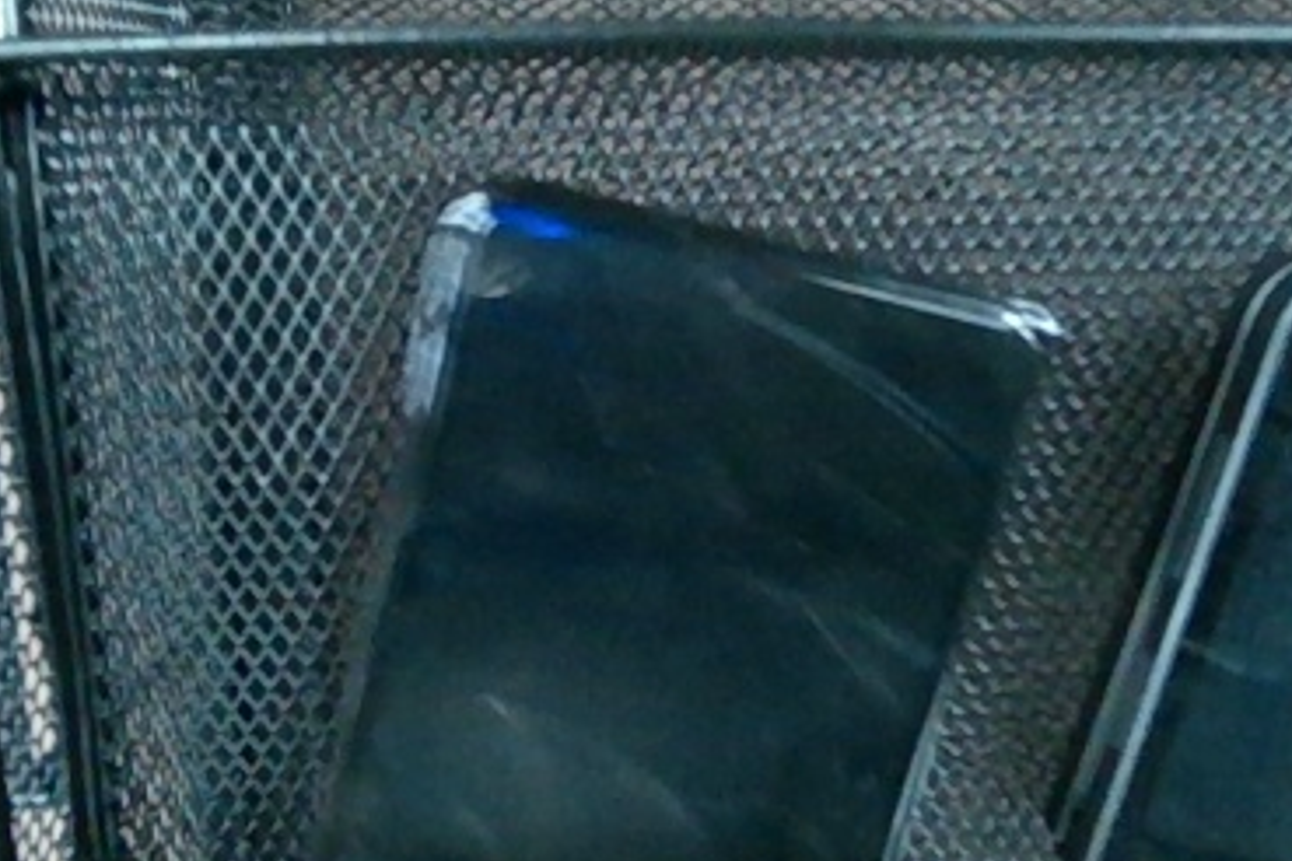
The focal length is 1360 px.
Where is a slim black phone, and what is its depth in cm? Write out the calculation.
Pixel: (695, 509)
Opposite edges: (353, 701), (891, 833)
Size in the image = √((891 - 353)² + (833 - 701)²) = 554 px
Physical size ≈ 6.7 cm
Distance = focal length × physical size / size in the image = 1360 × 6.7 / 554 = 16.4 cm
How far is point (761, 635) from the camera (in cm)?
16.1
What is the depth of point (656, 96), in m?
0.154
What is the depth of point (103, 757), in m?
0.176
